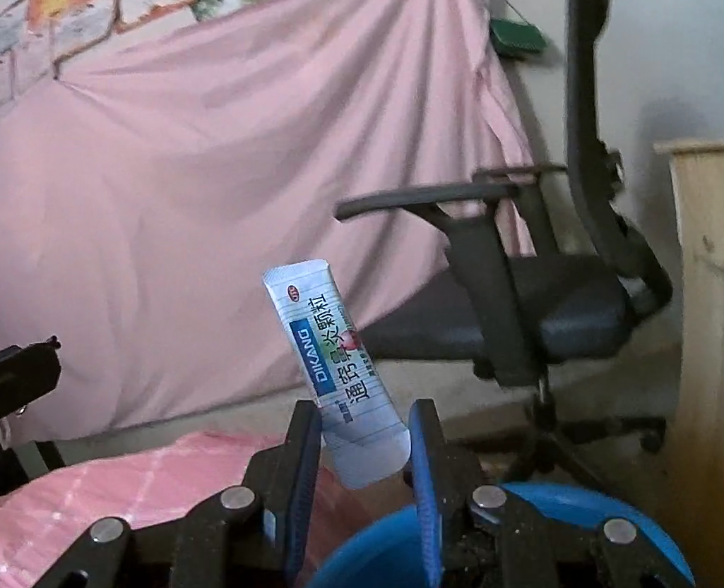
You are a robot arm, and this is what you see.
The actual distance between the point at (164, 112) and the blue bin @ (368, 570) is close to 117.0 centimeters.
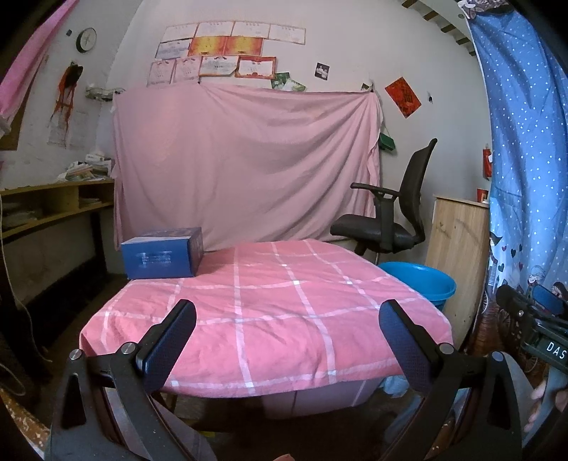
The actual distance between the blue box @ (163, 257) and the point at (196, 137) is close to 110.7 centimeters.
